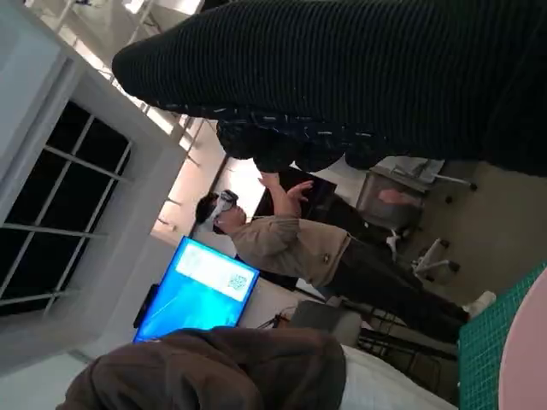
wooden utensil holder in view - No.
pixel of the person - (291, 243)
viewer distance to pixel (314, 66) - 72mm.
